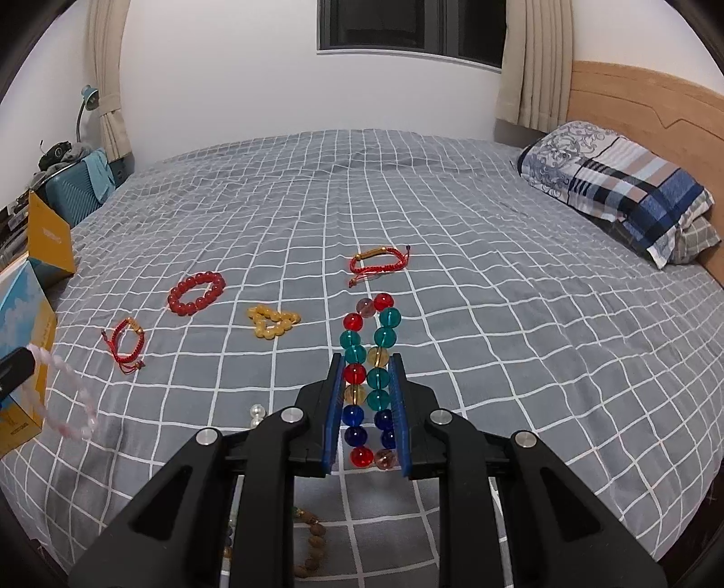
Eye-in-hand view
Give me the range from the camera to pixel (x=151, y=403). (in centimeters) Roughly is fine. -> It's about 17 cm away.
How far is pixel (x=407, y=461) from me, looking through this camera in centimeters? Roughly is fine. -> About 7 cm.
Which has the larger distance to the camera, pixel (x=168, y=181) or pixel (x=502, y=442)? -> It's pixel (x=168, y=181).
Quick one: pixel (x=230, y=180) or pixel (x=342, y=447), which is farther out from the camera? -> Pixel (x=230, y=180) is the farther one.
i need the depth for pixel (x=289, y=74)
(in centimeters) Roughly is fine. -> Pixel (x=289, y=74) sits about 82 cm away.
